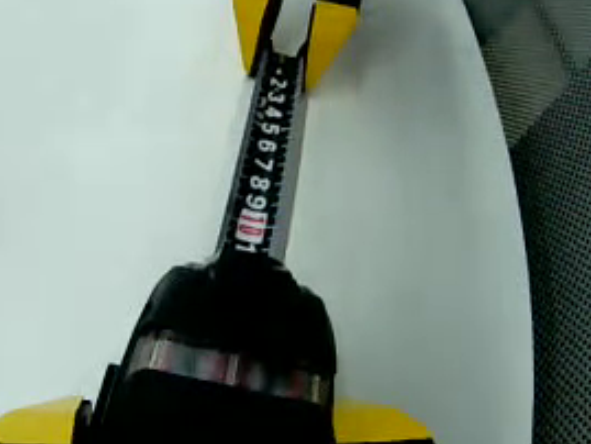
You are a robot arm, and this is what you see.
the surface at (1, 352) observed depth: 14.5 cm
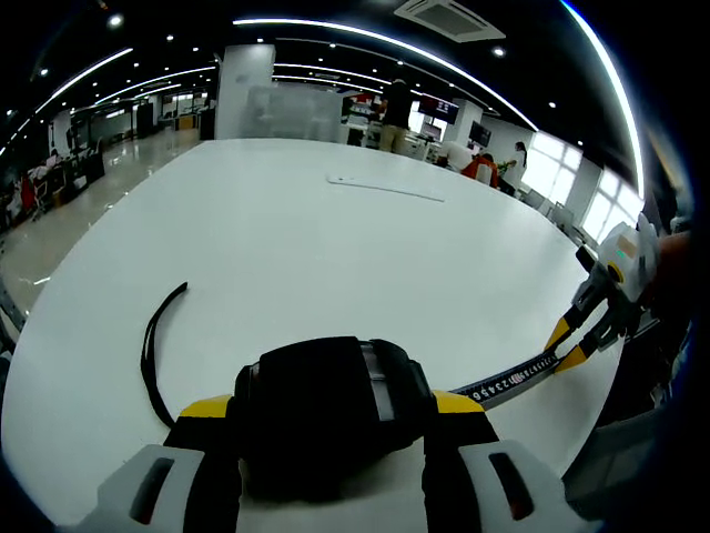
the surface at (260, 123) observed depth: 94.2 cm
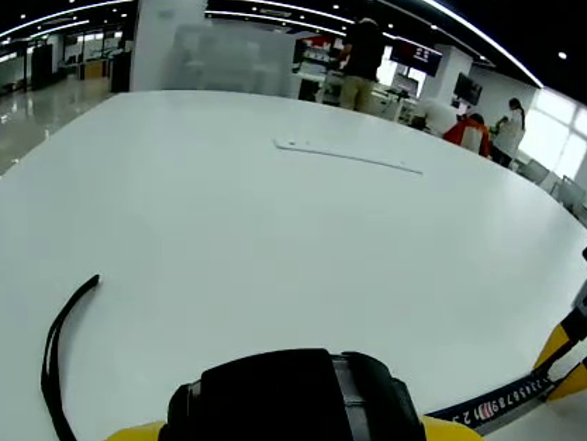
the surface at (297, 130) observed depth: 54.7 cm
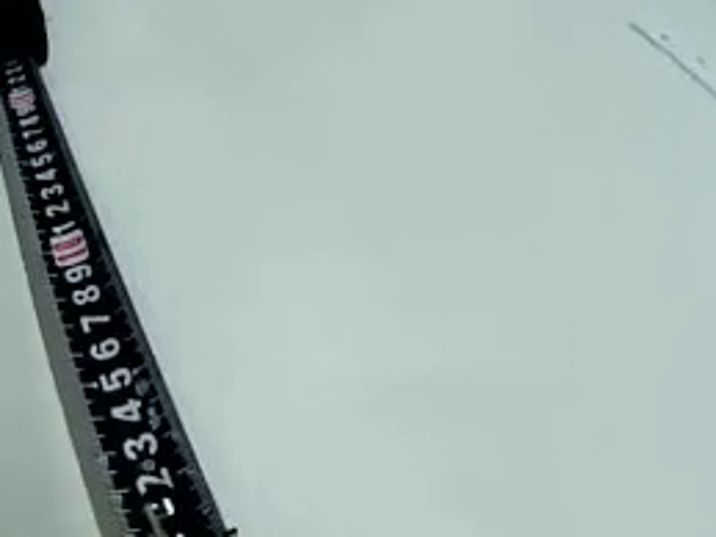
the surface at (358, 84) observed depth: 26.5 cm
